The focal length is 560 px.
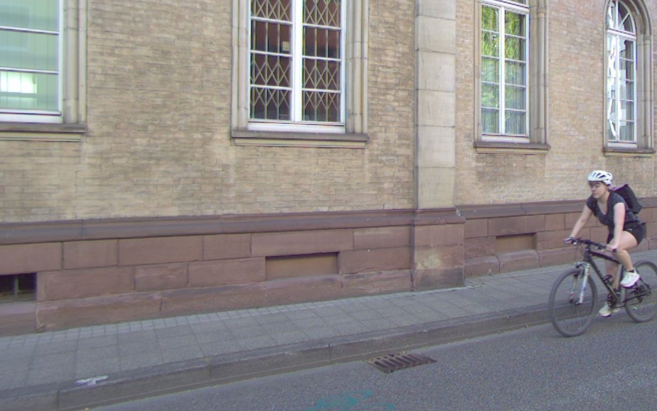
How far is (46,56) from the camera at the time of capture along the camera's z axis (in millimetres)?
6221

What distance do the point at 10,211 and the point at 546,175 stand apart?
6802 millimetres

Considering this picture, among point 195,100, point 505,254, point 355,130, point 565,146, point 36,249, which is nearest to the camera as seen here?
point 36,249

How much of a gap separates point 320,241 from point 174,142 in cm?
183

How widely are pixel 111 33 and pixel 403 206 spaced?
3.58 metres

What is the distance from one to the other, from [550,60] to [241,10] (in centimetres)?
487

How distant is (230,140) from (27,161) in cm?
177

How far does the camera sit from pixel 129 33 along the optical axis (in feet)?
18.9

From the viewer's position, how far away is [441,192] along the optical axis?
6.95 metres

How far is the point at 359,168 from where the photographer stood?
21.9ft

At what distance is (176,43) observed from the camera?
589 centimetres

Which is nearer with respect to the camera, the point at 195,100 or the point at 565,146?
the point at 195,100

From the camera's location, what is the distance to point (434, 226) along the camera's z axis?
6.83m

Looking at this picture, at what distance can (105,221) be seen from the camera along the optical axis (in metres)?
5.79

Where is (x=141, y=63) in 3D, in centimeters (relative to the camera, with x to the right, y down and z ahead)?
(-182, -135, 583)

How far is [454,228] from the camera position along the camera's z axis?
692 cm

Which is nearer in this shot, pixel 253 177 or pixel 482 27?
pixel 253 177

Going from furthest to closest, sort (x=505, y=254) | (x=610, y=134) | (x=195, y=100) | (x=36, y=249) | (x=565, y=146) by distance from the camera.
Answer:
(x=610, y=134) > (x=565, y=146) > (x=505, y=254) > (x=195, y=100) > (x=36, y=249)

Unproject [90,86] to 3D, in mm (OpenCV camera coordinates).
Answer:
(-2222, -1102, 5709)

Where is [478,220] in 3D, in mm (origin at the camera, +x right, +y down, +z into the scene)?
(2079, 209, 7619)

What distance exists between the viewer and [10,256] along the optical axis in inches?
217

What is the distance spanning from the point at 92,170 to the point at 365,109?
9.42 feet

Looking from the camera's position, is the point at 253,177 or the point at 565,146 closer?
the point at 253,177
